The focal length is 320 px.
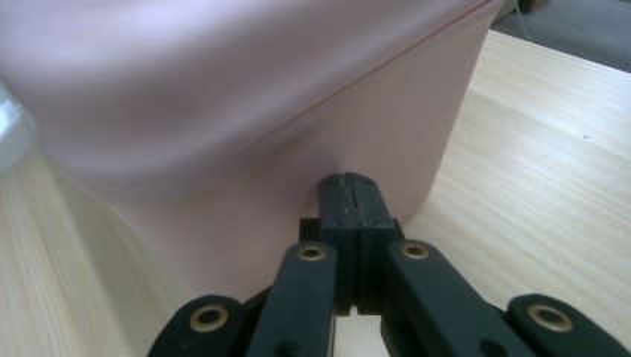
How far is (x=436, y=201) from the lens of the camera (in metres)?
0.208

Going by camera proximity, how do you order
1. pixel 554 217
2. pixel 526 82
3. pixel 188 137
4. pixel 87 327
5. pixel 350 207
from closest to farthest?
pixel 188 137 < pixel 350 207 < pixel 87 327 < pixel 554 217 < pixel 526 82

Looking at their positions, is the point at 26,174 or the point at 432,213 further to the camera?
the point at 26,174

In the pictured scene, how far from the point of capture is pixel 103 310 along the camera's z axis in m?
0.178

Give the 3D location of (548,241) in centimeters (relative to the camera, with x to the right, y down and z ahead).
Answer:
(13.5, 3.7, 18.5)

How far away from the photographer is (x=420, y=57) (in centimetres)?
9.1

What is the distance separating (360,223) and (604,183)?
220 millimetres

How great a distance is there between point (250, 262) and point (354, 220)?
48 mm

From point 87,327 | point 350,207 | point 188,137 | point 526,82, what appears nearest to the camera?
point 188,137

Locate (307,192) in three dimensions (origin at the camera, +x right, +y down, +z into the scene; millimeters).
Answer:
(-2, 4, 100)

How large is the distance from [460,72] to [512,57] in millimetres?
245

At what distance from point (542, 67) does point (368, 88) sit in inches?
11.58

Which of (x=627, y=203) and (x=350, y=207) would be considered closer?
(x=350, y=207)

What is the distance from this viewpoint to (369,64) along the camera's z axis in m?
0.080

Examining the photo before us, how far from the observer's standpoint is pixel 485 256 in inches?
7.18

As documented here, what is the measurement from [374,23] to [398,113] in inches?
1.37

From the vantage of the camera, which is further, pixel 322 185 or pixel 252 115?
pixel 322 185

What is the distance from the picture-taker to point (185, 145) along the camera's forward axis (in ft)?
0.211

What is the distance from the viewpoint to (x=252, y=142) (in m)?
0.072

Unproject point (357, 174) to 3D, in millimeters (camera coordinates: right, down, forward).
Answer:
(14, -1, 107)

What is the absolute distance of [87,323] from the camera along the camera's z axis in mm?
174

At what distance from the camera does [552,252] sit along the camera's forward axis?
0.181 metres
